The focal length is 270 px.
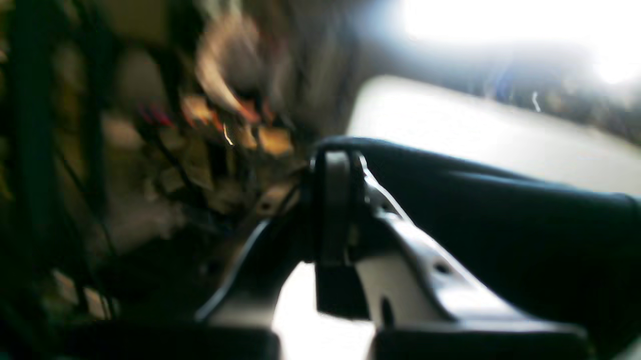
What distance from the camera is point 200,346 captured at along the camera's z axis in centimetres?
3.8

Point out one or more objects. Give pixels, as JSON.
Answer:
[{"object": "large white smooth table", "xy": [481, 135]}, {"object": "black fabric t-shirt", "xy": [501, 220]}]

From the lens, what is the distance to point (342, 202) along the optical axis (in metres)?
0.10
